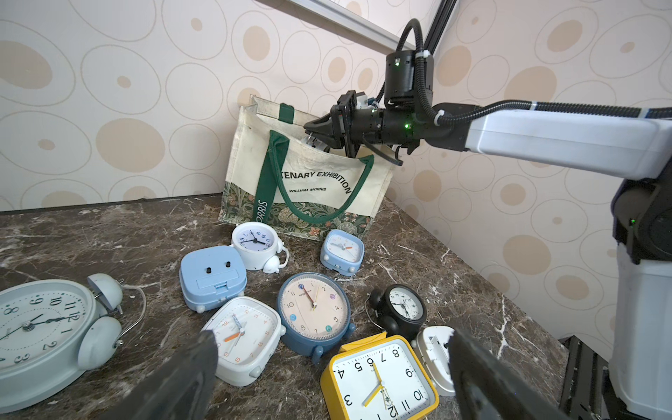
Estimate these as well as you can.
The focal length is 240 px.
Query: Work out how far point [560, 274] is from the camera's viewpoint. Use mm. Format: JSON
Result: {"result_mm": 592}
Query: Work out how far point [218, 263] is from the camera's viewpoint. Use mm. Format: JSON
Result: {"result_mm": 385}
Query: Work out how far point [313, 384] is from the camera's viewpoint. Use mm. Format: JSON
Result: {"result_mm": 327}
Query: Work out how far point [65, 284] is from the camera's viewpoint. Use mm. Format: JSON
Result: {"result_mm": 280}
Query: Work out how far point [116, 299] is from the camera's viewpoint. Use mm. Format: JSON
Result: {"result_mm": 297}
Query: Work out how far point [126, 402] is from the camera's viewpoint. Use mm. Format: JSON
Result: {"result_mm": 62}
